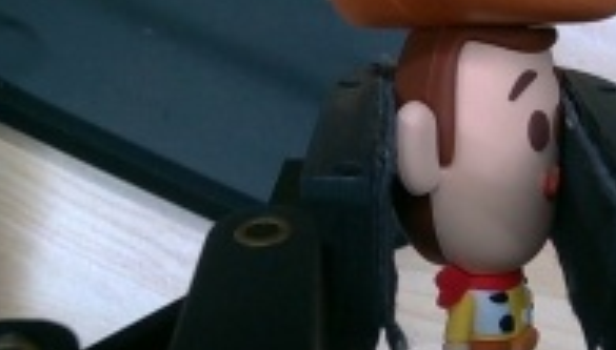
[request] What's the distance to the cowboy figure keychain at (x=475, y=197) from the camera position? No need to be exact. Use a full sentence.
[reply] The estimated depth of the cowboy figure keychain at (x=475, y=197) from the camera is 9 centimetres.
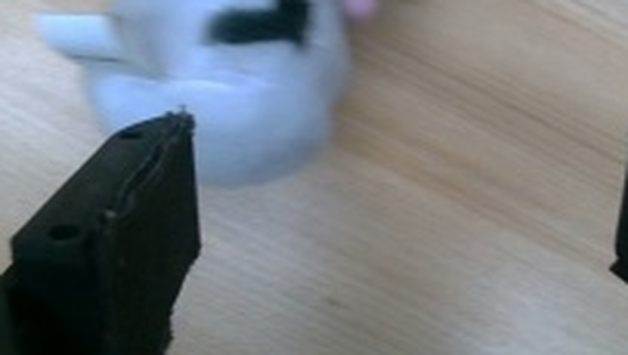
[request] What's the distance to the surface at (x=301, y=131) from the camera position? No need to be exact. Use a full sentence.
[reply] The estimated depth of the surface at (x=301, y=131) from the camera is 13 centimetres.
